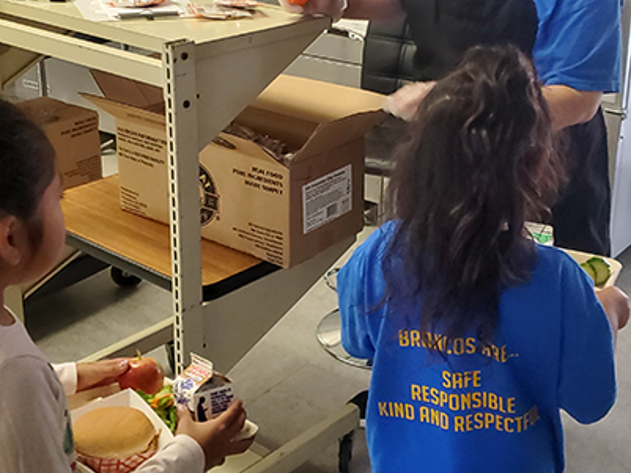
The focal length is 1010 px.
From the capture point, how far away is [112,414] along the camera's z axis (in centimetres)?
124

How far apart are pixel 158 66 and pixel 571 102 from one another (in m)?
0.67

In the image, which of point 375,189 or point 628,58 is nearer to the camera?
point 628,58

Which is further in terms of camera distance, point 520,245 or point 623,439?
point 623,439

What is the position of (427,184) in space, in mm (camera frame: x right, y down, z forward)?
(124, -58, 1119)

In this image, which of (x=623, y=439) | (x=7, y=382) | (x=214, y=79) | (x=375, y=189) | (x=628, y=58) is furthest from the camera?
(x=375, y=189)

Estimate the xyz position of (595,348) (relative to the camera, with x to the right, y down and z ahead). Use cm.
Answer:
(32, 13, 115)

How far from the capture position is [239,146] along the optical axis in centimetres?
168

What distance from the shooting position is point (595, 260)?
58.9 inches

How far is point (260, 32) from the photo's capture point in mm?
1551

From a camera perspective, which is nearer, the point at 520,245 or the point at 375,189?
the point at 520,245

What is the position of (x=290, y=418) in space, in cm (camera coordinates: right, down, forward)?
(-6, 42, 236)

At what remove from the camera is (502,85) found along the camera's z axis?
109 centimetres

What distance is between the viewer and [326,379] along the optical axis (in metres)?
2.52

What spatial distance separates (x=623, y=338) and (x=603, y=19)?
1260 millimetres

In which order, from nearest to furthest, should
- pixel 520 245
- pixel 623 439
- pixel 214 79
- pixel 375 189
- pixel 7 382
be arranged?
pixel 7 382 < pixel 520 245 < pixel 214 79 < pixel 623 439 < pixel 375 189

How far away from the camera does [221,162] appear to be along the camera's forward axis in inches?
67.9

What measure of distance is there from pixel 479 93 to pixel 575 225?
3.10ft

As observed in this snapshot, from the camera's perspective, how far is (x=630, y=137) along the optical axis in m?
2.88

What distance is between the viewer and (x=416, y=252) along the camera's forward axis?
1.14 m

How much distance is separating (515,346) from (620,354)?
5.09ft

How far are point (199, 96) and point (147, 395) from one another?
0.45m

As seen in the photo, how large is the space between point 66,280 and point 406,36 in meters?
1.17
